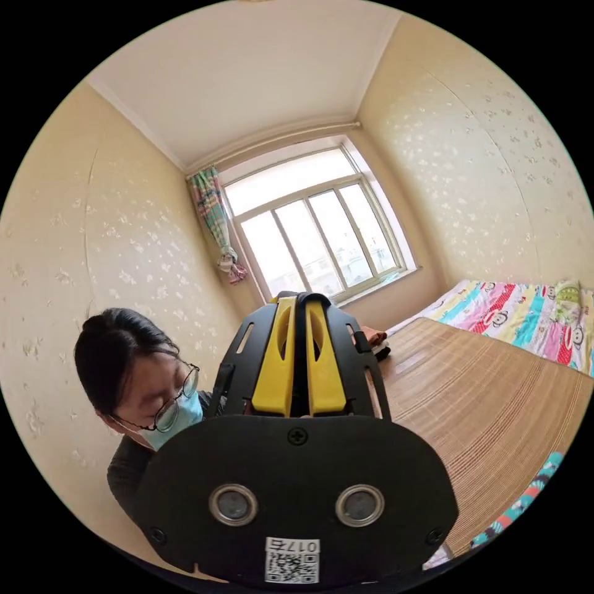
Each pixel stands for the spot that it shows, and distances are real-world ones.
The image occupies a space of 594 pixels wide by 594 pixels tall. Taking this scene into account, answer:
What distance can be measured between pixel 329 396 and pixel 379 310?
1.960 metres

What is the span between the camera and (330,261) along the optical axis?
199.0 cm

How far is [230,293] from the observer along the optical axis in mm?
1876

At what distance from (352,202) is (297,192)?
0.713 m

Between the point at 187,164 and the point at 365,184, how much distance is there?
233.0 centimetres

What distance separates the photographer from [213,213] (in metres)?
1.598

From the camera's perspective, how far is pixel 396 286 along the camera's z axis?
1.782 m

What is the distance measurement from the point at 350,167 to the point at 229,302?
2.380 m

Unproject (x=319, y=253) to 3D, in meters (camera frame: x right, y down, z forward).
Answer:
(0.270, -0.599, 1.985)

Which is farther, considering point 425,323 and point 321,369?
point 425,323

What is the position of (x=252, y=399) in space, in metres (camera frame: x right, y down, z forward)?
(-0.017, 0.037, 0.061)

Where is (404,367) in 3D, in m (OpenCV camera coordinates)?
(0.658, 0.381, 0.896)

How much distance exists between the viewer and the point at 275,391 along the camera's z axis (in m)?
0.064

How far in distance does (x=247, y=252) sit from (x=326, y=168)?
156.0cm

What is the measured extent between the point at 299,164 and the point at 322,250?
1.266 metres

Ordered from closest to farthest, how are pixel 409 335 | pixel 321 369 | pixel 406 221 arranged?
pixel 321 369 → pixel 409 335 → pixel 406 221

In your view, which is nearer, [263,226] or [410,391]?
[410,391]

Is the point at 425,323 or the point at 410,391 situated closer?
the point at 410,391

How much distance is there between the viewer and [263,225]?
6.438 ft

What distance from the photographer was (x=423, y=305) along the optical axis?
1775 mm

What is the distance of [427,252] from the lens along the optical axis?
1.723 m

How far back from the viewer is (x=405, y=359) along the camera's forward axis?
3.120ft

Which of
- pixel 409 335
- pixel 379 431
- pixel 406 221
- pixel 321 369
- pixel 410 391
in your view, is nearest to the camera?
pixel 379 431
